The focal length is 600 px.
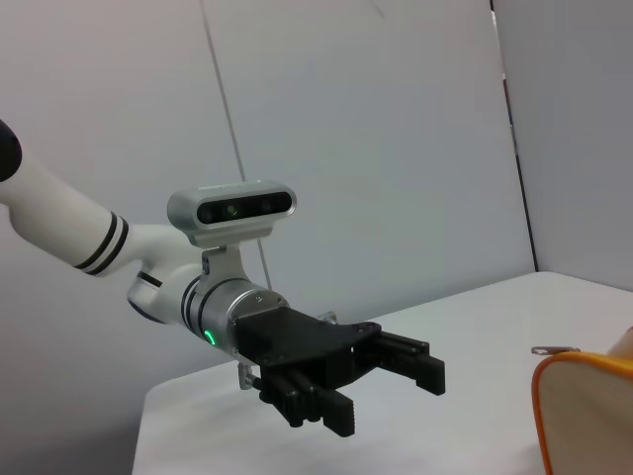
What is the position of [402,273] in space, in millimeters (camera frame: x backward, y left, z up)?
(-904, -119, -52)

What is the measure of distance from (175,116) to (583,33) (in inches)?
20.53

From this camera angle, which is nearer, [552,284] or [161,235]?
[161,235]

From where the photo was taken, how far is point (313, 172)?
0.855m

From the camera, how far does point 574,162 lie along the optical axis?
80.3cm

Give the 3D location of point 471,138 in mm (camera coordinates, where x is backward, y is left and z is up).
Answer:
(-897, -221, 151)

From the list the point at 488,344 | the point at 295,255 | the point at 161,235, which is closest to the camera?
the point at 161,235

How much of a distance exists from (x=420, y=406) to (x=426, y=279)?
13.03 inches

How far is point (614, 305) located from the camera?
0.749m

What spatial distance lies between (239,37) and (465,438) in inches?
22.73

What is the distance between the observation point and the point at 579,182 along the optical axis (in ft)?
2.645

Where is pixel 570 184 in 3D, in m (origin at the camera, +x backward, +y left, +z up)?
(-0.824, -0.337, 0.074)

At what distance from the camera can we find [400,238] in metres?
0.896

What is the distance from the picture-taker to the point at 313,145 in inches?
33.49

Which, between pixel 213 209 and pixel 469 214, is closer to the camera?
pixel 213 209

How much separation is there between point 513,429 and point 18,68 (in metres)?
0.706

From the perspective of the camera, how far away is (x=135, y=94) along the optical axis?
2.591 feet

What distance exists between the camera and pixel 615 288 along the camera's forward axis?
0.801 m

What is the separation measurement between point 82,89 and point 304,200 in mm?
323

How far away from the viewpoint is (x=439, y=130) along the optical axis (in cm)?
88.6

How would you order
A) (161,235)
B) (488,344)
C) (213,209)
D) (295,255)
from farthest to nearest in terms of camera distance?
(295,255)
(488,344)
(161,235)
(213,209)

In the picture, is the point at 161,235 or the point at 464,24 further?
the point at 464,24

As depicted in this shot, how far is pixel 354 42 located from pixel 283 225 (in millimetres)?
276
